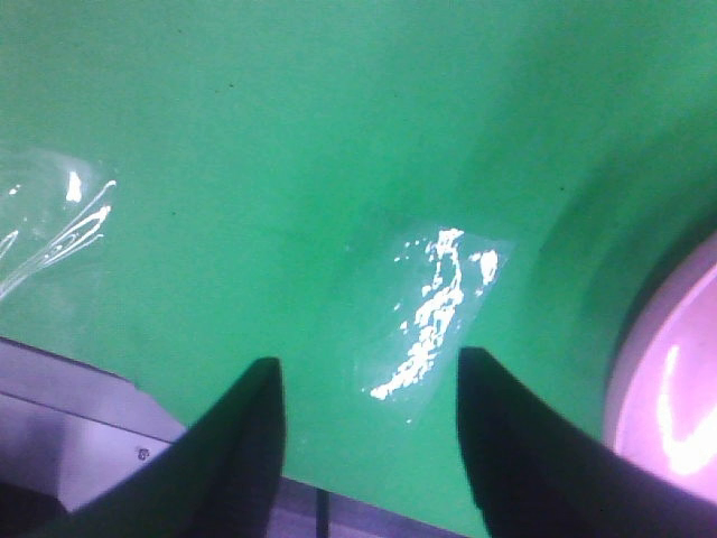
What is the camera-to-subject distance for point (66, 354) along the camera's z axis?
0.222 m

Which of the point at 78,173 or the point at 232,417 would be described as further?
the point at 78,173

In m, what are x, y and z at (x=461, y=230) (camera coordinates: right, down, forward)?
(0.037, -0.007, 0.203)

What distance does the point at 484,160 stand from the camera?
193 millimetres

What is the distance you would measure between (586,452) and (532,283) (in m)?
0.130

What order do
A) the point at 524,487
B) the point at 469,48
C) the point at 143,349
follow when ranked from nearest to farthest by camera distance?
the point at 524,487 → the point at 469,48 → the point at 143,349

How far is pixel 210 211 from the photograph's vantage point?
19.7 cm

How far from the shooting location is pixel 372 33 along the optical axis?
0.178 metres

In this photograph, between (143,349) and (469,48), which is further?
(143,349)

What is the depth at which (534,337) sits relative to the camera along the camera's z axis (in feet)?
0.722

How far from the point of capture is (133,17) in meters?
0.175

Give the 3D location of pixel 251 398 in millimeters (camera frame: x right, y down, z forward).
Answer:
(-20, 27, 102)

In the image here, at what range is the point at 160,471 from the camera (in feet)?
0.240

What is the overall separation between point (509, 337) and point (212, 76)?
0.469 feet

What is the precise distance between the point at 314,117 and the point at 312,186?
24 mm

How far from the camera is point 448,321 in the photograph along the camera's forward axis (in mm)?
218

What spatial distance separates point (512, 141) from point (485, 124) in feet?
0.037

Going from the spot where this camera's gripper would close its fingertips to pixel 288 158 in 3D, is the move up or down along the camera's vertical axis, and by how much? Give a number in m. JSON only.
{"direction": "up", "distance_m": 0.062}

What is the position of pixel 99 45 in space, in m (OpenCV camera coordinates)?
(-0.082, -0.064, 0.177)

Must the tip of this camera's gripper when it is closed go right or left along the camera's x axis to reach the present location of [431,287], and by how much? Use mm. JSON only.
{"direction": "right", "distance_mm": 27}

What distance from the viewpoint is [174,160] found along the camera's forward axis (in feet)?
0.626

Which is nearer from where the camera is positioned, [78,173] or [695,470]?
[78,173]

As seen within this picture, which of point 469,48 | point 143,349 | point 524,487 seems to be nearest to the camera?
point 524,487

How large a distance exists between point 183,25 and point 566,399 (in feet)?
0.655

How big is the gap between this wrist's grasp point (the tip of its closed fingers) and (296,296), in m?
0.094

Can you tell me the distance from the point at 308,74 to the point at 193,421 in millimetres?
127

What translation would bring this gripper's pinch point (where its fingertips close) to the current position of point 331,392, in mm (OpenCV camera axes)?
(-11, 26, 103)
